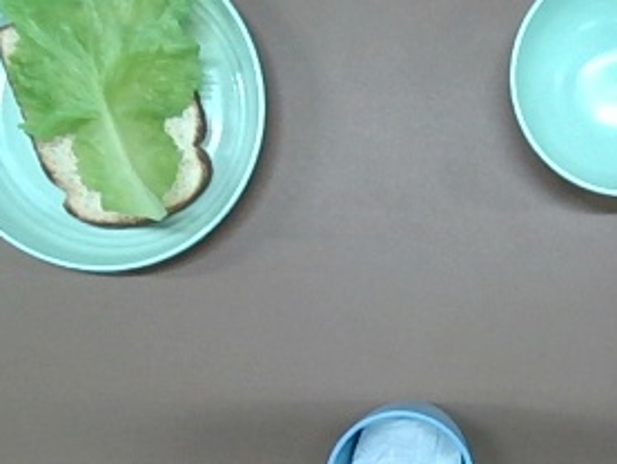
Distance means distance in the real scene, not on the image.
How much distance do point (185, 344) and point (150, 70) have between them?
168mm

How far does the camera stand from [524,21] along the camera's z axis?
485 mm

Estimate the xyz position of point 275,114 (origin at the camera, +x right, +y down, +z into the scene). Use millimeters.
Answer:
(-19, -72, 562)

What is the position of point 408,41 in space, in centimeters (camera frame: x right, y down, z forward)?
(6.3, -11.7, 54.9)

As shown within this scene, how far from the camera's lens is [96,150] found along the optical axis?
0.539 metres

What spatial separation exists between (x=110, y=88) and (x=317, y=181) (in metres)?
0.130

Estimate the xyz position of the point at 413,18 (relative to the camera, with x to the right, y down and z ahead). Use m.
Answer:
(0.066, -0.131, 0.549)

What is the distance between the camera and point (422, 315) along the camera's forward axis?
543mm

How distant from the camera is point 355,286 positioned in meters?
0.550

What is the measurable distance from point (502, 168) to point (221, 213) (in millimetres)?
174

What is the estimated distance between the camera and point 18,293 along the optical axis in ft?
1.928

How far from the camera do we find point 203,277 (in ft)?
1.862

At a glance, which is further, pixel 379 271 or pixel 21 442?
pixel 21 442

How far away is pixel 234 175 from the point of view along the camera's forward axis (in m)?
0.554

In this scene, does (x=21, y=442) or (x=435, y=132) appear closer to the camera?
(x=435, y=132)

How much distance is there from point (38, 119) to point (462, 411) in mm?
311

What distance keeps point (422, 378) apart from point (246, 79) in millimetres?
213

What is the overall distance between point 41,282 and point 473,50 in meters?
0.309

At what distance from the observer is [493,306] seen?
535mm

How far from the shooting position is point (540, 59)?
0.510 metres
